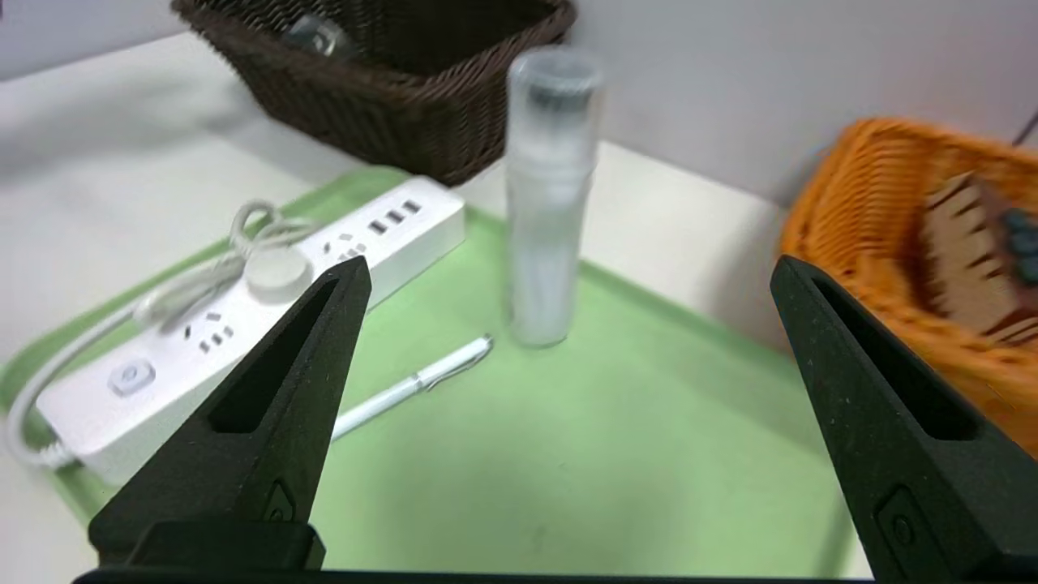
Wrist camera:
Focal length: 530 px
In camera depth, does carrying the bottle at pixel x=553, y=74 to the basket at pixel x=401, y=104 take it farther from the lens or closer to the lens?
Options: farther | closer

farther

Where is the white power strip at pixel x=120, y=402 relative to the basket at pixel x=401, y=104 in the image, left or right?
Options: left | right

left

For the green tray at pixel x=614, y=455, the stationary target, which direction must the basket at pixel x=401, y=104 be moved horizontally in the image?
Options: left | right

right

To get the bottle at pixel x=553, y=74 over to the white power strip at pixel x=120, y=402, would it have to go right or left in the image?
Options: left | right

left

